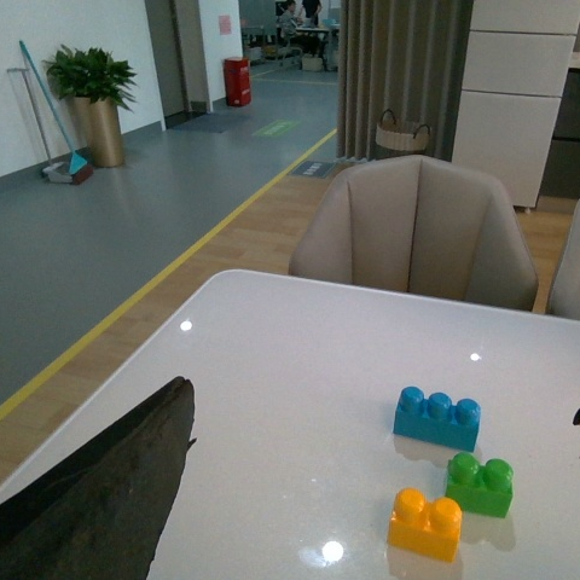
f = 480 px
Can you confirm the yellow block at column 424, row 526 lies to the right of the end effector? yes
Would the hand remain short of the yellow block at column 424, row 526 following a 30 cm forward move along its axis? no
